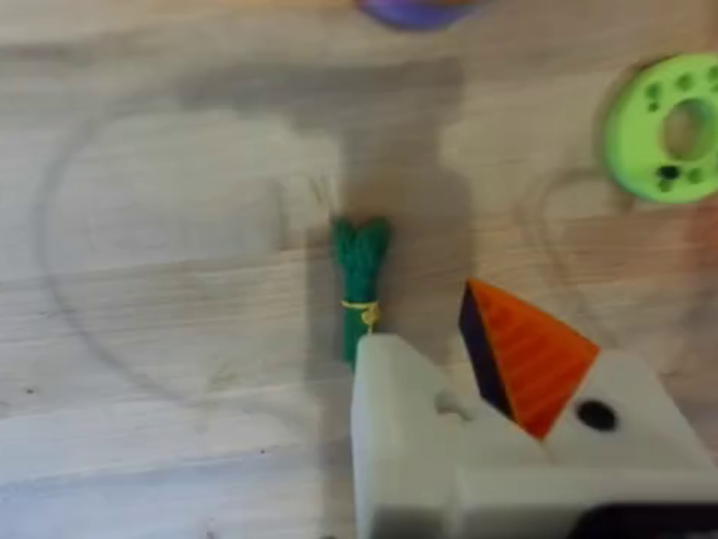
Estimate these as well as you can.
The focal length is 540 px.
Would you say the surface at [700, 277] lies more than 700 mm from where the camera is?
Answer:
Nope
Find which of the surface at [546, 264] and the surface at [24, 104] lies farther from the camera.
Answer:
The surface at [546, 264]
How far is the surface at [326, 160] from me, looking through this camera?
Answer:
345 mm
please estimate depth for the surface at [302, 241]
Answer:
355 mm
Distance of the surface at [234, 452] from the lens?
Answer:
380 mm
